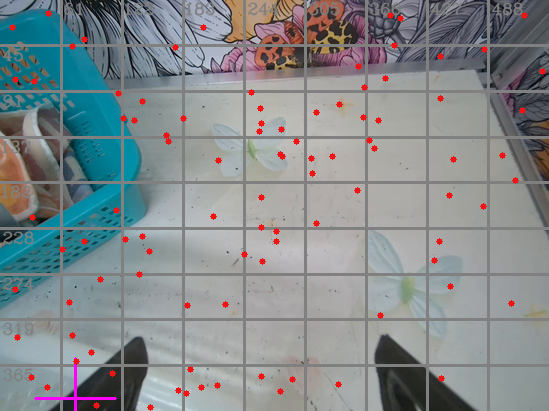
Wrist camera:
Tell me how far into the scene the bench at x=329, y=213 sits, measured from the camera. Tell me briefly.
The estimated depth of the bench at x=329, y=213 from the camera is 28.1 centimeters.
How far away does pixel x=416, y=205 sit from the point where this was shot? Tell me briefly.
The distance between the lens and pixel x=416, y=205 is 28.8 centimeters.
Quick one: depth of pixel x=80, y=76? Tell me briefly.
The camera is separated from pixel x=80, y=76 by 22.9 centimeters.
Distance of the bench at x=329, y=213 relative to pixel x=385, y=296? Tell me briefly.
distance from pixel x=385, y=296 to the bench at x=329, y=213 is roughly 10.1 centimeters
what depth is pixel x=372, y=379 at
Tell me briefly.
The depth of pixel x=372, y=379 is 22.0 centimeters.
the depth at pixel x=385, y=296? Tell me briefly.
The distance from the camera to pixel x=385, y=296 is 24.8 centimeters.
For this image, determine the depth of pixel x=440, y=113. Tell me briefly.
Pixel x=440, y=113 appears at a camera distance of 34.0 centimeters.
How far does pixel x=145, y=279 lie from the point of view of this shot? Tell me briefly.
The camera sees pixel x=145, y=279 at a depth of 24.9 centimeters.
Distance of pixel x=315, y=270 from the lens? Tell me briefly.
Pixel x=315, y=270 sits 25.6 centimeters from the camera.
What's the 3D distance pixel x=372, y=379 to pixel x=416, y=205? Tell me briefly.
A straight line from pixel x=372, y=379 to pixel x=416, y=205 would be 18.8 centimeters long.
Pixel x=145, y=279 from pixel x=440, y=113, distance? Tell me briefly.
The 3D distance between pixel x=145, y=279 and pixel x=440, y=113 comes to 43.2 centimeters.
